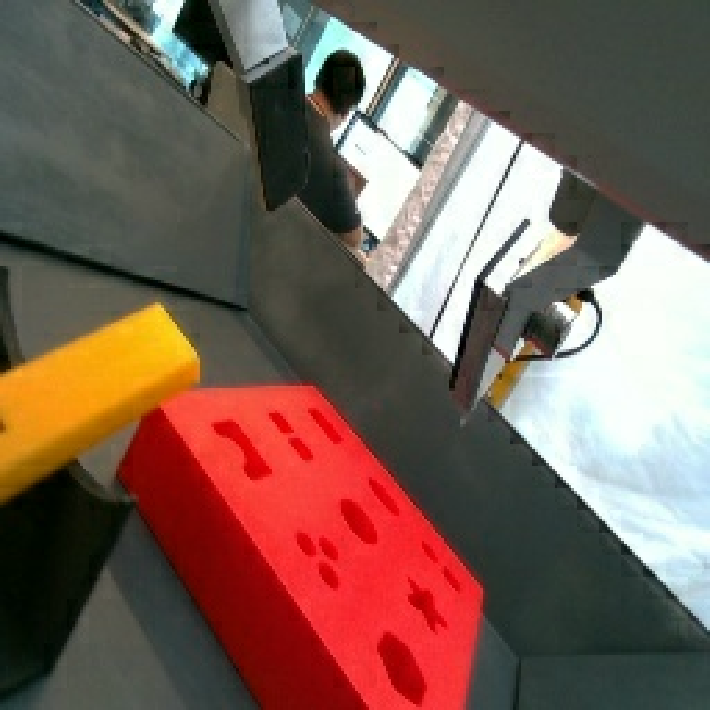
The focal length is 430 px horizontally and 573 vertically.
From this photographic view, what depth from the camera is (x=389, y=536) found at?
0.349 m

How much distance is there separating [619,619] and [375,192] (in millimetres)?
2271

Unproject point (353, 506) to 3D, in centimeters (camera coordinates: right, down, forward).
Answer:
(0.6, 9.2, 34.9)

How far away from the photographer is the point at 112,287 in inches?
17.10

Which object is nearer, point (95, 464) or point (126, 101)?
point (95, 464)

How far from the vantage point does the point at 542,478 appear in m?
0.507

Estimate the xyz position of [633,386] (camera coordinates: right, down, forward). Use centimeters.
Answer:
(37.8, 3.2, 56.4)

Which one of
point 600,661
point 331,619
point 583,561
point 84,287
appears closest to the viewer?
point 331,619

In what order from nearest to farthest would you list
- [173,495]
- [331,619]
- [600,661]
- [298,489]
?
1. [331,619]
2. [173,495]
3. [298,489]
4. [600,661]

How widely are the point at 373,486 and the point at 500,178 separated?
427 mm

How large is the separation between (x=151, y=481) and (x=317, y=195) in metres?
1.640

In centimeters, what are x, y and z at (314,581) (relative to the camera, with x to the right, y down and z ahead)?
(-1.8, 9.8, 24.8)

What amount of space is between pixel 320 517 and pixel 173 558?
0.312 ft

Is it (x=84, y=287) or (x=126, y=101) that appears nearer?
(x=84, y=287)

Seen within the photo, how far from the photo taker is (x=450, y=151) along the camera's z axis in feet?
2.024

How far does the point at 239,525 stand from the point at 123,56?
0.455 metres

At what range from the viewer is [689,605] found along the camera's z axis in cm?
48.3

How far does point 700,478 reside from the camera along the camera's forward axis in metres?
0.515

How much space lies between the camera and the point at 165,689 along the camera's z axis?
20.6 centimetres

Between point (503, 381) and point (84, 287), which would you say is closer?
point (84, 287)

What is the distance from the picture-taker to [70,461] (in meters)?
0.175

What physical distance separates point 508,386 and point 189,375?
0.484m

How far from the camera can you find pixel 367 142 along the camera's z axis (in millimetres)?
2596
